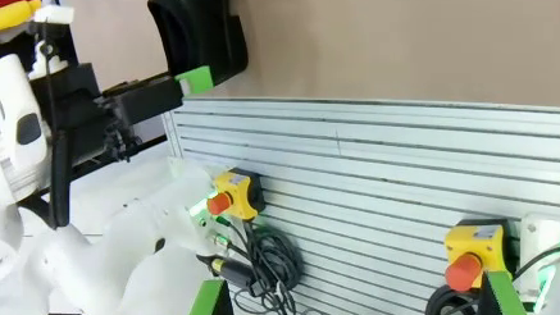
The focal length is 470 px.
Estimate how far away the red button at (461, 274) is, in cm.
59.4
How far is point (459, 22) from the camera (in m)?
0.391
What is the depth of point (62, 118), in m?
0.340
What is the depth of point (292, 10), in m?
0.498
